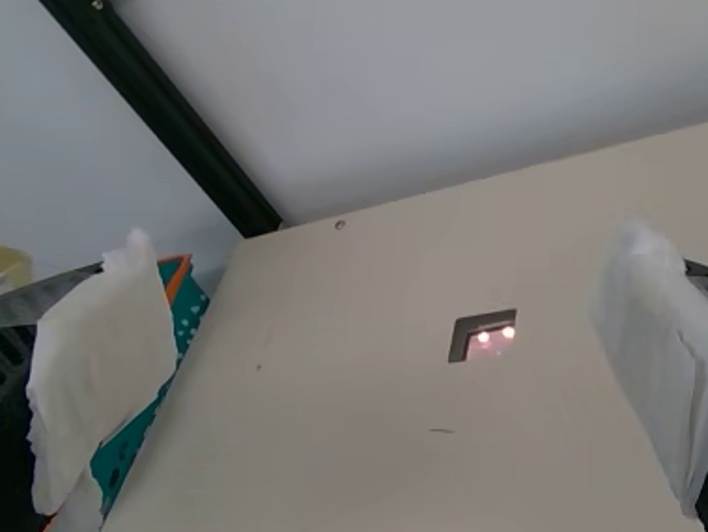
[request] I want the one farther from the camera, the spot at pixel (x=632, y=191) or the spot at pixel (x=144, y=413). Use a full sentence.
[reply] In this photo, of the spot at pixel (x=632, y=191) and the spot at pixel (x=144, y=413), the more distant one is the spot at pixel (x=144, y=413).
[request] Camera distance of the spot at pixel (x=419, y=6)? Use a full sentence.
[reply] The camera is separated from the spot at pixel (x=419, y=6) by 73.9 cm.
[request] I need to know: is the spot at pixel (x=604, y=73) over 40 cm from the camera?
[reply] Yes
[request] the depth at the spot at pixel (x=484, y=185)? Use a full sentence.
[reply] The estimated depth of the spot at pixel (x=484, y=185) from the camera is 79.9 cm.
